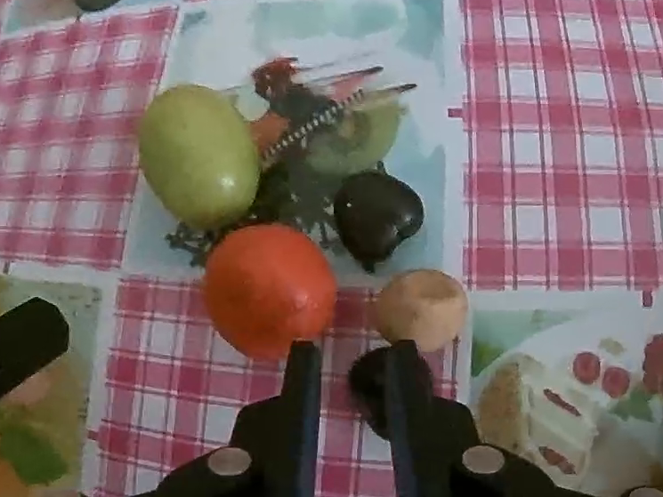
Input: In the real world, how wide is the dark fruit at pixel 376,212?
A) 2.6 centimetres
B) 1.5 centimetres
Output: A) 2.6 centimetres
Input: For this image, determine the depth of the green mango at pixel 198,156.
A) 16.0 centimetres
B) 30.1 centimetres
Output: A) 16.0 centimetres
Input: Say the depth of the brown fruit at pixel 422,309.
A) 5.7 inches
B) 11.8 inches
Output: A) 5.7 inches
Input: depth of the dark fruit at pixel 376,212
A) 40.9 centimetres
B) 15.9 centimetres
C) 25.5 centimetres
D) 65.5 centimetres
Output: B) 15.9 centimetres
